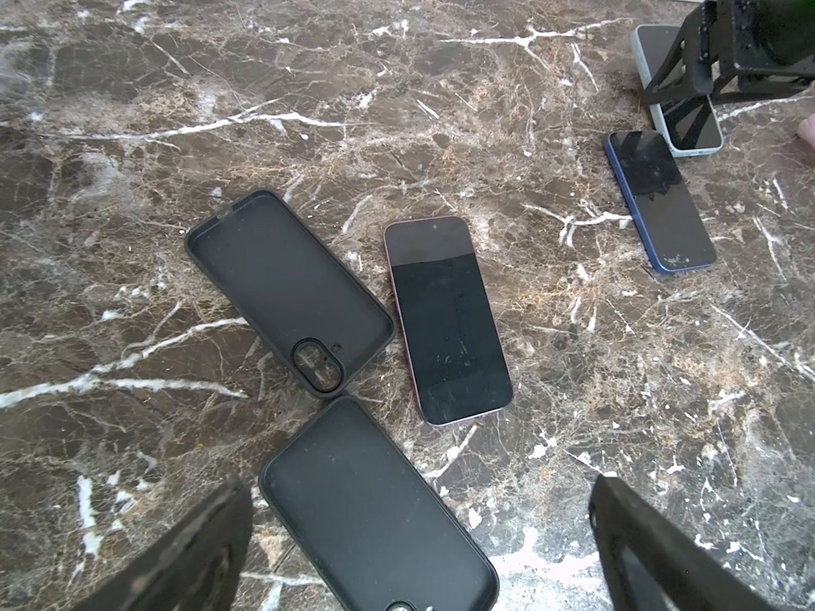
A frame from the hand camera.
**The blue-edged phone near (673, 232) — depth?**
roughly 32.7 cm

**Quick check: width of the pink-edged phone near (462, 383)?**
roughly 6.9 cm

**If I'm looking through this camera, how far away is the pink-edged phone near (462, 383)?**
roughly 24.3 cm

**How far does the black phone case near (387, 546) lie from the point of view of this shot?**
roughly 20.9 cm

